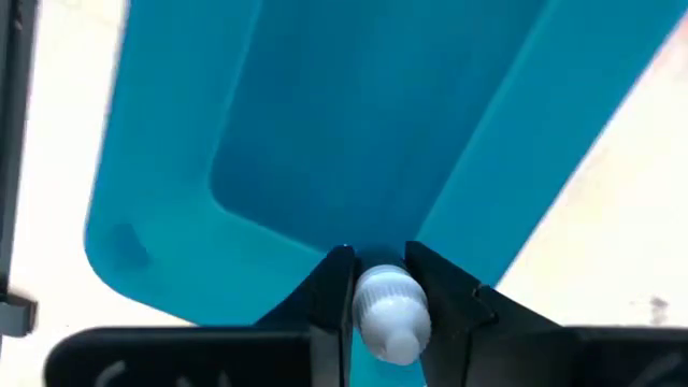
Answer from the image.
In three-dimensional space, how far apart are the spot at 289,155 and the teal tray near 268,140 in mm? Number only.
13
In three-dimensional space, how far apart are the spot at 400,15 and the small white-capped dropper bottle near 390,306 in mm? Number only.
125
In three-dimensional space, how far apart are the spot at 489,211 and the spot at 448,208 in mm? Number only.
20
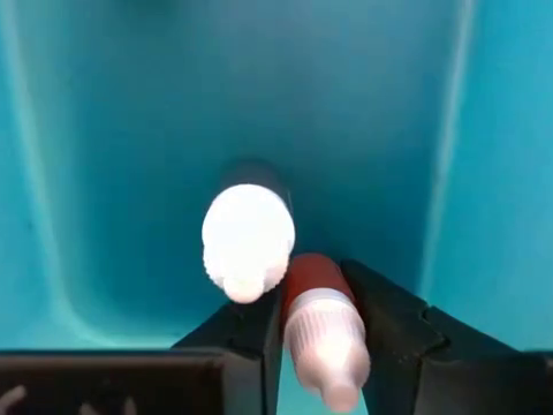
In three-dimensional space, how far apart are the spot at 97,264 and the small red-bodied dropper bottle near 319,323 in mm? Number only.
77
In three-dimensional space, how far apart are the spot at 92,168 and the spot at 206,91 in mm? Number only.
40
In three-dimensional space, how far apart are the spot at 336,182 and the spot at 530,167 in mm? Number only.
52
